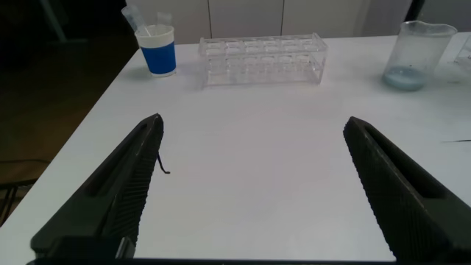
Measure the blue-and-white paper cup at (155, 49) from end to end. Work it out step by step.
True span ~ 10.7 cm
Edges: (154, 25), (157, 76)
Apparent span = sqrt((157 - 154)**2 + (76 - 25)**2) = 51 px
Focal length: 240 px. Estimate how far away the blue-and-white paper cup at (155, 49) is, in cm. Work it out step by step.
Depth = focal length * true span / apparent span = 240 * 10.7 / 51 = 50.4 cm
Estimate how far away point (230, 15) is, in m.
1.256
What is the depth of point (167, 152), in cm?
34.6
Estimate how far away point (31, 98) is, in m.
1.992
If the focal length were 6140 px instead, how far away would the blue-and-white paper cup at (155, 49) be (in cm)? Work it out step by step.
Depth = focal length * true span / apparent span = 6140 * 10.7 / 51 = 1288.2 cm
